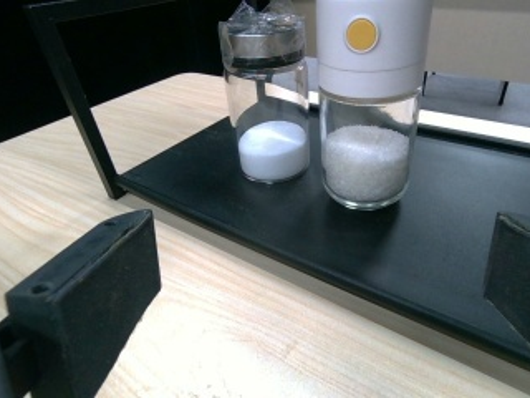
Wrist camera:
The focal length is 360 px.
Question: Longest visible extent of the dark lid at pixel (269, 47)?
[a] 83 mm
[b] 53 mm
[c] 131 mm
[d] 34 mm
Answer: [b]

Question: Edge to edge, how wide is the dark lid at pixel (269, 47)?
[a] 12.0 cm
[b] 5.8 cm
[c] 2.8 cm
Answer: [c]

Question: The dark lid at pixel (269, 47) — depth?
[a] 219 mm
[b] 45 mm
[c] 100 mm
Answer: [a]

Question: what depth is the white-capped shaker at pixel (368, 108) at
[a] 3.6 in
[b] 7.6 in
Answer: [b]

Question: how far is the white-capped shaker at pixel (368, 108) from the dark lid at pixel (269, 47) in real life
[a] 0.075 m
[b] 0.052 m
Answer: [a]

